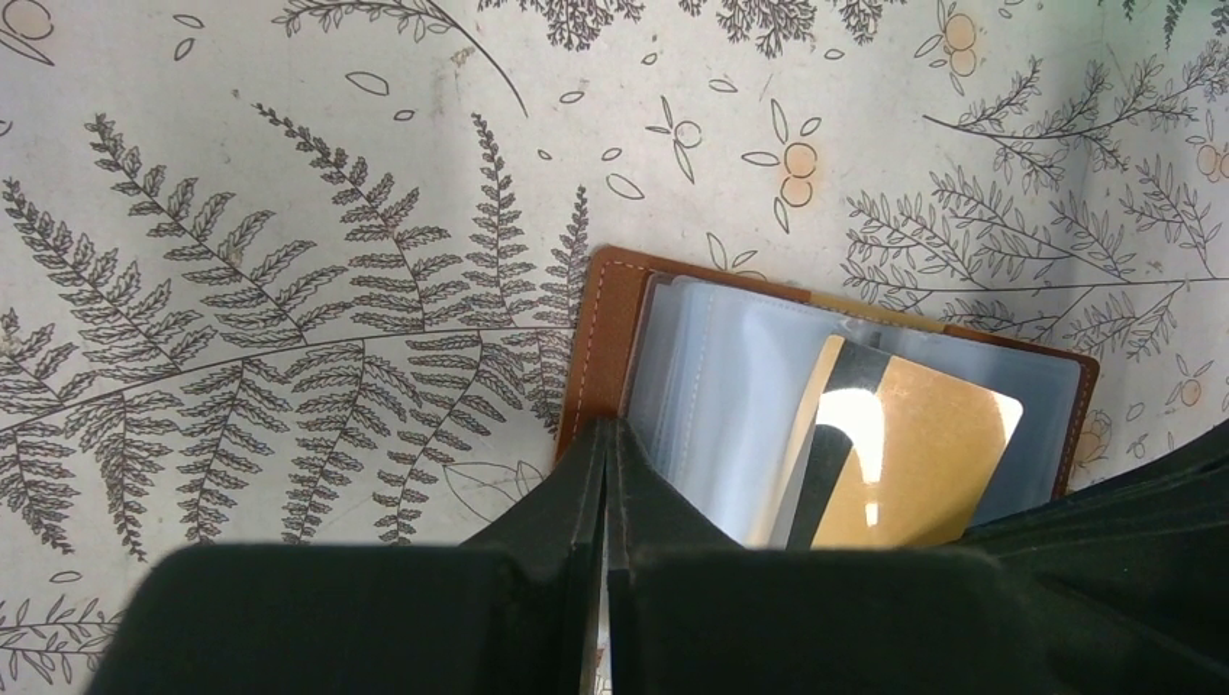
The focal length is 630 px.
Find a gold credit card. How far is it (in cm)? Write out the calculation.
Position in the image: (902, 430)
Endpoints: (793, 436), (978, 498)
Apparent span = sqrt((978 - 793)**2 + (498 - 436)**2) = 195 px
True span ~ 5.1 cm
Distance = focal length * true span / apparent span = 630 * 5.1 / 195 = 16.5 cm
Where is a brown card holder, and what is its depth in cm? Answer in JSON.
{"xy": [621, 271], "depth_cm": 15.0}
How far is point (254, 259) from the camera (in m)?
0.129
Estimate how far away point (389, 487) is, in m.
0.142
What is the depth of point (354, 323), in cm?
13.6
